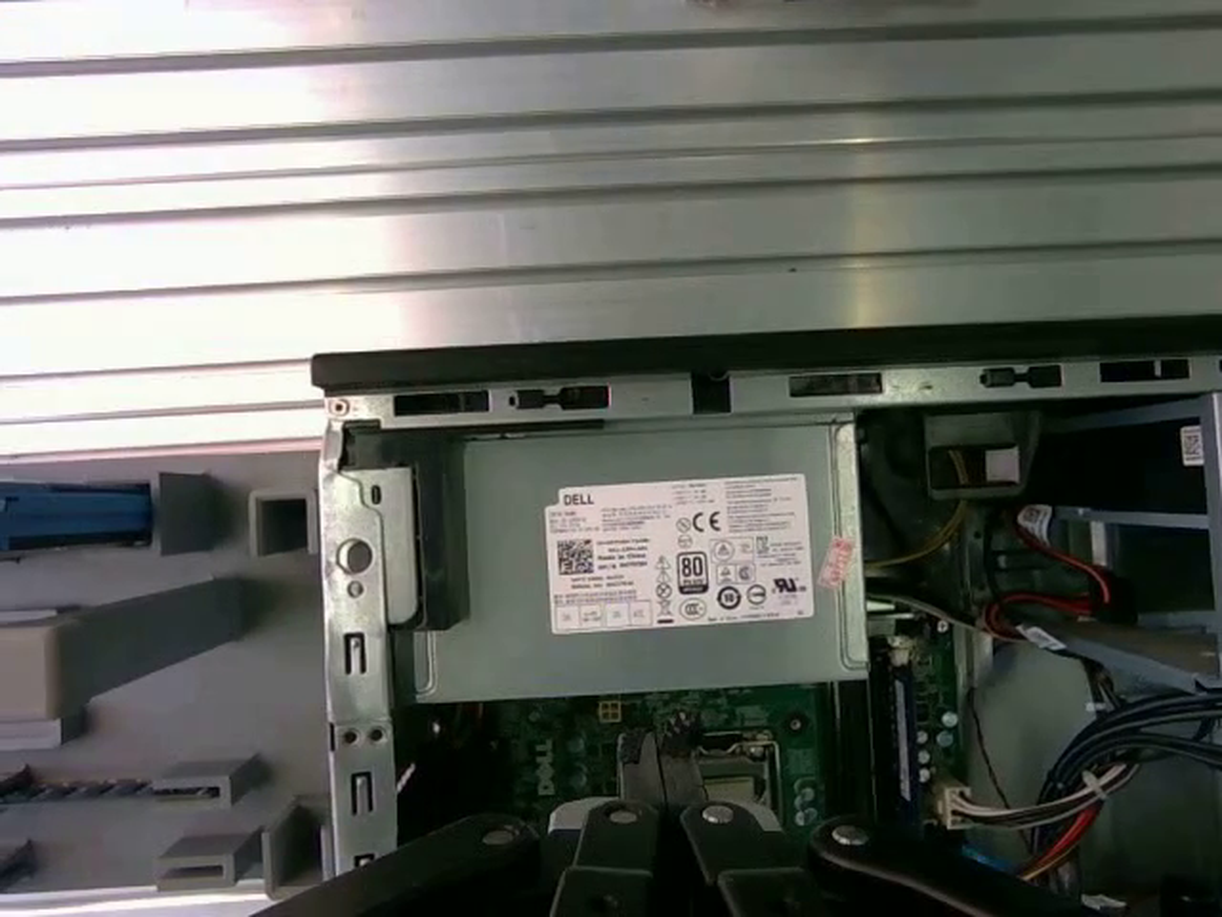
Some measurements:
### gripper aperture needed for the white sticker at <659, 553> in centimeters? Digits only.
4.2

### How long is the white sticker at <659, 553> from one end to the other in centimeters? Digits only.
7.6

